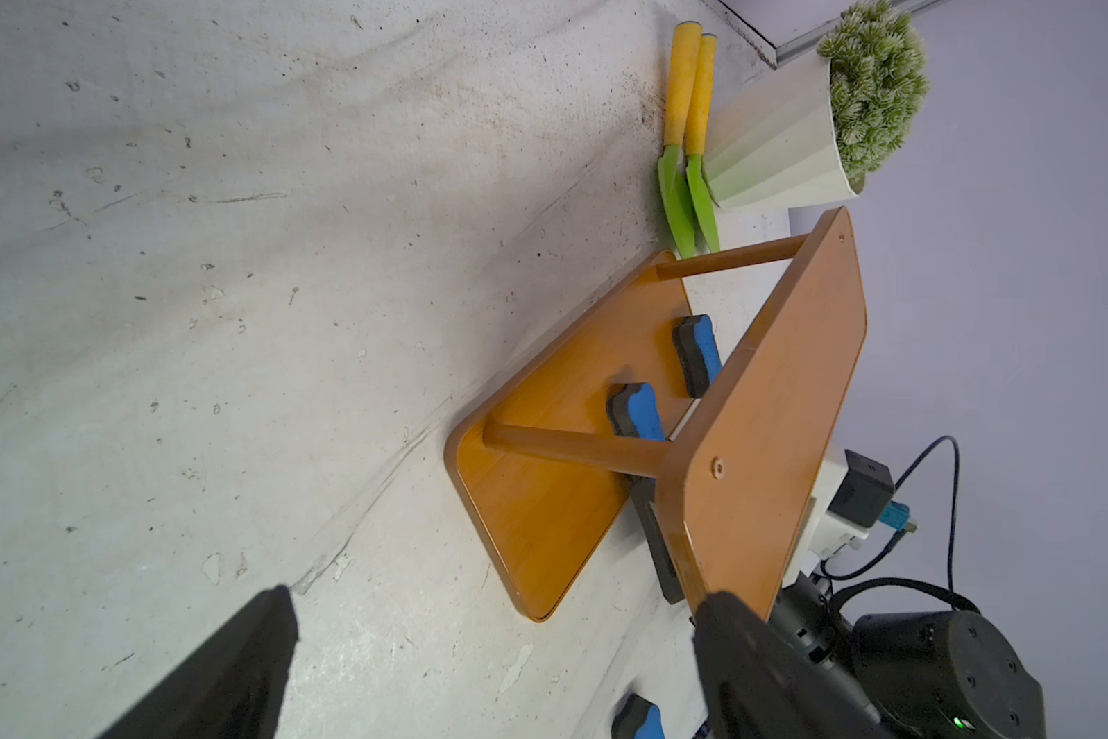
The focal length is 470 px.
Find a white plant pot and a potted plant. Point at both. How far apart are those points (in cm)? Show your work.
White plant pot: pixel (773, 160), depth ≈ 44.5 cm
Potted plant: pixel (811, 128), depth ≈ 41.2 cm
Gap across the image ≈ 2.0 cm
Depth gap = 44.5 - 41.2 = 3.3 cm
Distance = √(gap across the image² + depth gap²) = √(2.0² + 3.3²) = 3.9 cm
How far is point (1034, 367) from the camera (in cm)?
53.2
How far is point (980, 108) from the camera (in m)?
0.55
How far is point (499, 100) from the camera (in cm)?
31.4
